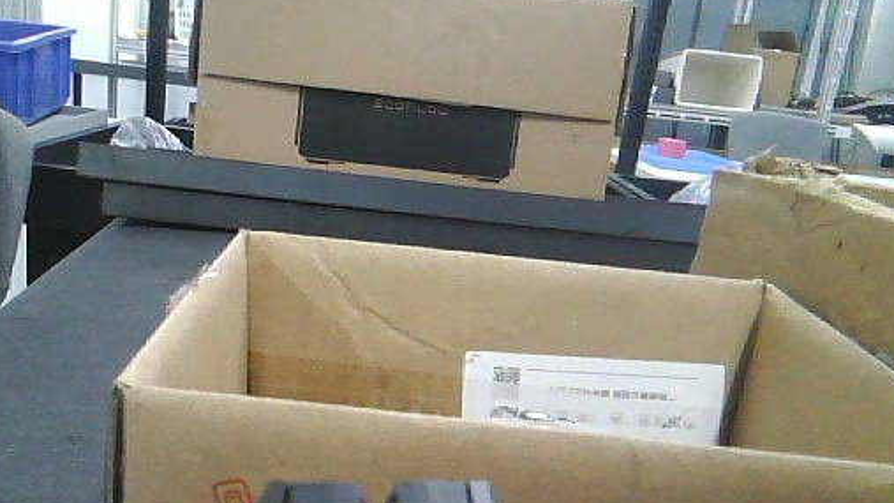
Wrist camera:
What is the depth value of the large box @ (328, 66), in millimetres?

~970 mm

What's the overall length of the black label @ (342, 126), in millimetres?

~249 mm

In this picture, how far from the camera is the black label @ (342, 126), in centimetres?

~99.7 cm

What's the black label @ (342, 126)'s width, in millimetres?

~74 mm

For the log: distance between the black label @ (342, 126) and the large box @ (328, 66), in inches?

~2.7 in

